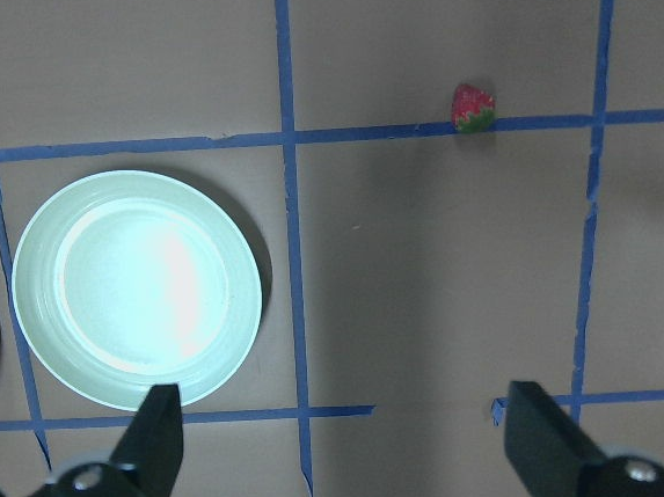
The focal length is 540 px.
- tcp to the mint-green plate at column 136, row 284 along the approach axis, how far
Use cm. Roughly is fine. Leave out the unit.
= 28
- Determine the left-right offset of the mint-green plate from the fingertips. Use cm. Roughly is fine.
= left by 16
